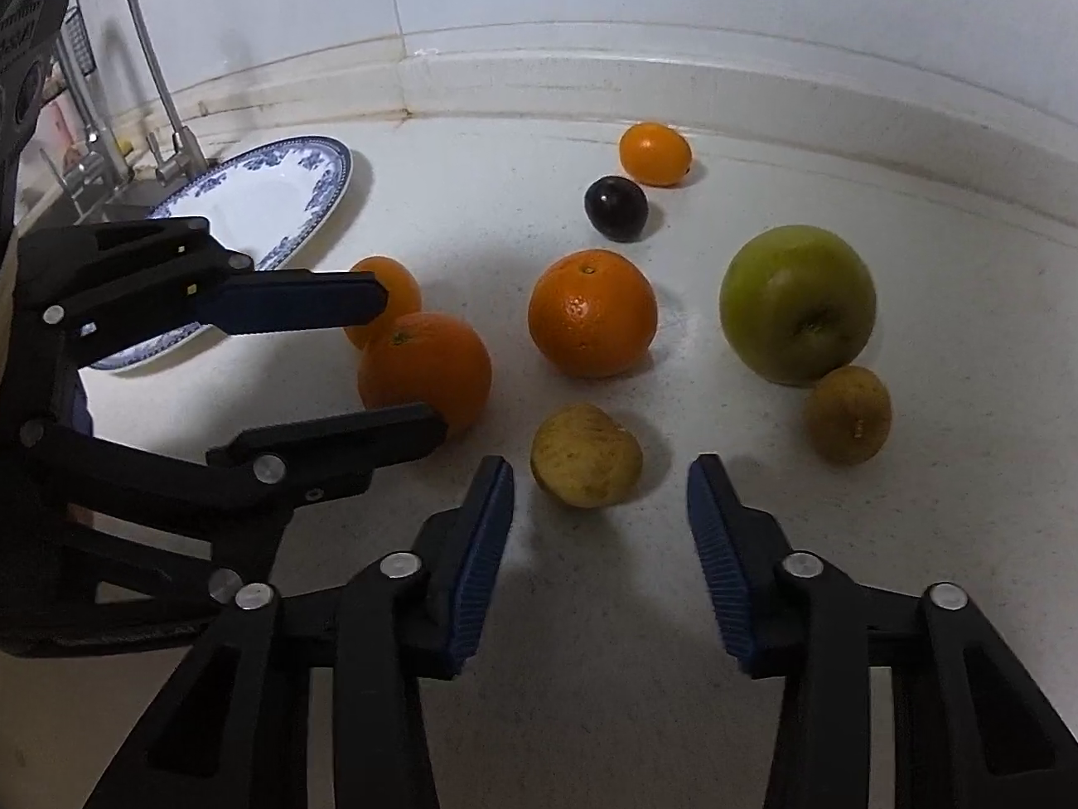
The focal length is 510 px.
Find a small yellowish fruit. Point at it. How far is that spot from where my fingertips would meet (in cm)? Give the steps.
Where the fingertips would meet: at (604, 471), depth: about 12.9 cm
Small yellowish fruit: at (584, 453), depth: about 12.2 cm
Ahead = object depth - fingertip depth = 12.2 - 12.9 = -0.7 cm
Right of the fingertips: about -0.5 cm
Down from the fingertips: about -0.7 cm
Straight-line distance = sqrt(ahead^2 + right^2 + down^2) = sqrt((-0.7)^2 + (-0.5)^2 + (-0.7)^2) = 1.1 cm
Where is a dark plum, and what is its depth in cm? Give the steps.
Position in the image: (616, 209)
Opposite edges: (584, 198), (647, 219)
Size in the image = sqrt((647 - 584)^2 + (219 - 198)^2) = 66 px
Actual size: about 2.7 cm
Depth = focal length * actual size / size in the image = 510 * 2.7 / 66 = 20.9 cm
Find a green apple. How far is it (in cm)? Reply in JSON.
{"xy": [796, 302], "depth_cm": 13.3}
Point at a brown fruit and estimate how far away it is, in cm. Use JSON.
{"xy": [848, 414], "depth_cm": 12.5}
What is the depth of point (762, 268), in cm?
13.9
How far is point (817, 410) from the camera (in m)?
0.133
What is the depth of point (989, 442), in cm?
13.5
